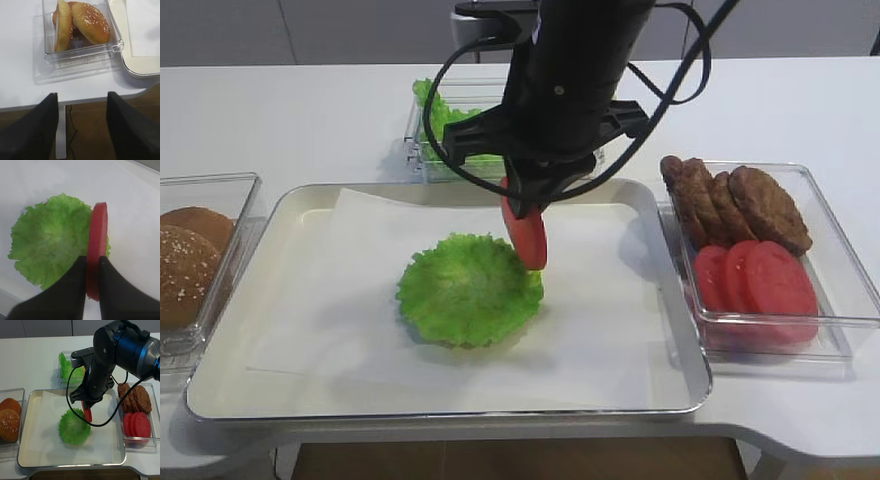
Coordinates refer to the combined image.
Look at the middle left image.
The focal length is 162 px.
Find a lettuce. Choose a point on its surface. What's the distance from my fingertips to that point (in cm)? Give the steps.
Where the fingertips would meet: pixel (92, 268), depth ≈ 12.2 cm
Lettuce: pixel (49, 240), depth ≈ 19.1 cm
Ahead = object depth − fingertip depth = 19.1 − 12.2 = 6.9 cm
Right of the fingertips ≈ -5.1 cm
Down from the fingertips ≈ -1.9 cm
Total distance = √(ahead² + right² + down²) = √(6.9² + (-5.1)² + (-1.9)²) = 8.8 cm
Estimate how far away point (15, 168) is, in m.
0.204
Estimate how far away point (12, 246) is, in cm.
19.7
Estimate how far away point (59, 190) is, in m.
0.200
